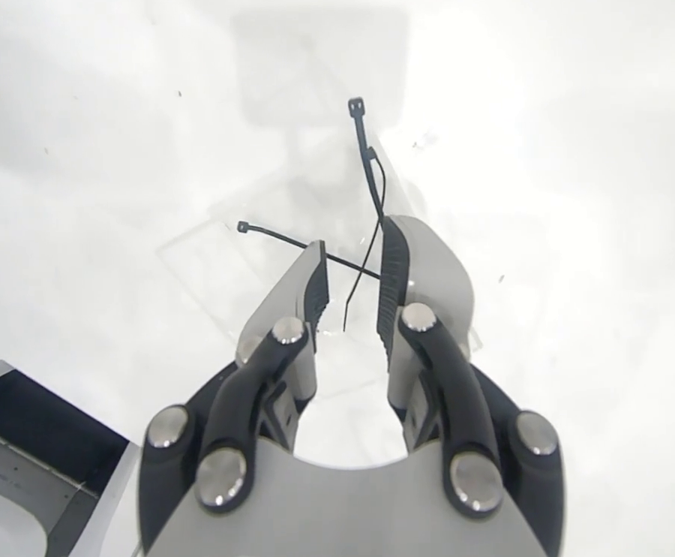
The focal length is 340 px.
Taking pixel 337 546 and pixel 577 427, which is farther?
pixel 577 427

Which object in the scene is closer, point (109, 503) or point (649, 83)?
point (649, 83)

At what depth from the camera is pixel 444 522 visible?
0.058 metres

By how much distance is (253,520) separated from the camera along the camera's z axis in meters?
0.060

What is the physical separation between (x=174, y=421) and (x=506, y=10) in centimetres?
15.8

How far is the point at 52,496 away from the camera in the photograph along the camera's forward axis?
1.666 feet

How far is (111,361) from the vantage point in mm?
224

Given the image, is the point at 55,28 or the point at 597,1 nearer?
the point at 597,1

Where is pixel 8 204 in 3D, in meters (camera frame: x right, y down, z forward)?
(-0.165, -0.039, 0.173)

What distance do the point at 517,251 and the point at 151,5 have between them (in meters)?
0.181

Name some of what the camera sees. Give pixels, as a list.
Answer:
- clear sheet (202, 256)

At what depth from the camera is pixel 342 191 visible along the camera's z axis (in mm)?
147

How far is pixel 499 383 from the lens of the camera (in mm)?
191

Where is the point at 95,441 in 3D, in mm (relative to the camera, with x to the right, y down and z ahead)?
(-363, 238, 555)

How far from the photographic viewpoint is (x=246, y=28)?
118 mm

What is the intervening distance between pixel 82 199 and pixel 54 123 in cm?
3.5

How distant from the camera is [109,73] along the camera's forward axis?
0.134 m

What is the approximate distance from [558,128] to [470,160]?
34 mm
